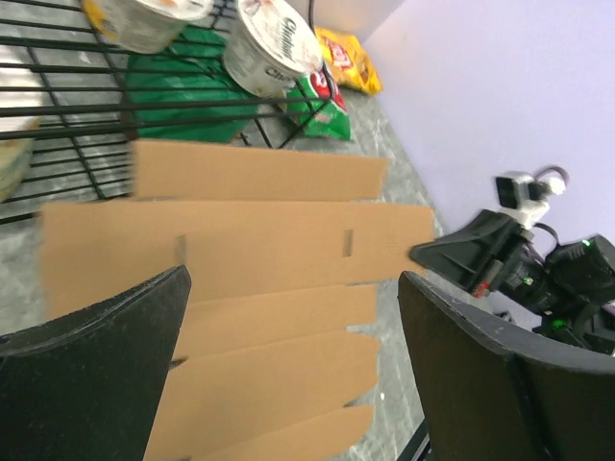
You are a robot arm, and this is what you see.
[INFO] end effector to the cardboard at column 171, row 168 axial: 6.0 in
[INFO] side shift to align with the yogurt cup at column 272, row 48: left 1.1 in
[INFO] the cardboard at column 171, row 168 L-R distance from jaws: left 4.2 in
